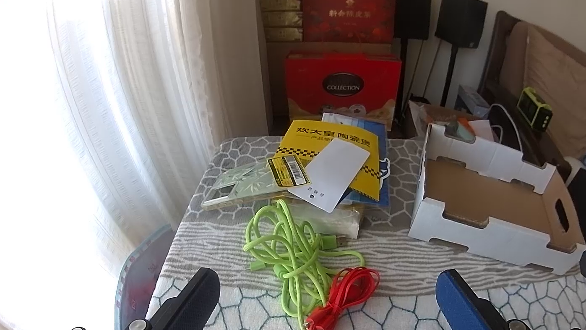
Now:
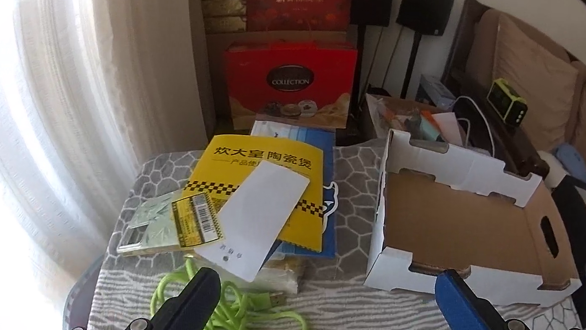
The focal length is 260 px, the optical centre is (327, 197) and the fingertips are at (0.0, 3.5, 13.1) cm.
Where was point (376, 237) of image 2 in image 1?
[418, 196]
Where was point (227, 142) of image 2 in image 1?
[305, 125]
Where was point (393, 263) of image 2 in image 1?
[431, 210]
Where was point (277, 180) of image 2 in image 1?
[347, 151]
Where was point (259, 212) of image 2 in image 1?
[334, 169]
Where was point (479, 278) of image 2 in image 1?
[495, 231]
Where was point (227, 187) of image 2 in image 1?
[310, 153]
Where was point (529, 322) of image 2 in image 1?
[543, 284]
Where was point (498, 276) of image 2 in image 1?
[513, 231]
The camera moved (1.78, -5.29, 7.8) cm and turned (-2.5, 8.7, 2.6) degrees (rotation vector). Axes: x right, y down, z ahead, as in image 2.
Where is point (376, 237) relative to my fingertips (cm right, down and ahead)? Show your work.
Match in image 1: (418, 196)
Lens distortion: small
Without the rotation = (418, 196) rotated by (2.5, -8.7, -2.6) degrees = (375, 182)
Shift in y = 182 - 237 = -55 px
Pixels from centre = 182 - 197 = -15 px
Depth = (focal length × move down - pixels from centre × move ahead) / shift = (260 × (-5.29) - (-15) × 7.8) / (-55) = (-1375.4 - (-117)) / (-55) = -1258.4 / (-55) = 22.9 cm
Right of the camera ≈ 4.5 cm
Down from the camera ≈ 3.6 cm
From the fingertips = (right, down, depth) - fingertips = (4.5, 3.6, 22.9) - (0.0, 3.5, 13.1) = (4.5, 0.1, 9.8) cm
Would the fingertips close on that exact spot? no
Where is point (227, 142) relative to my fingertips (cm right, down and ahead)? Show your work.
Match in image 1: (305, 125)
Lens distortion: too large to triangulate
Depth ≈ 25.0 cm
Right of the camera ≈ -10.3 cm
Down from the camera ≈ -5.7 cm
From the fingertips = (right, down, depth) - fingertips = (-10.3, -5.7, 25.0) - (0.0, 3.5, 13.1) = (-10.3, -9.2, 11.9) cm
Would the fingertips close on that exact spot? no
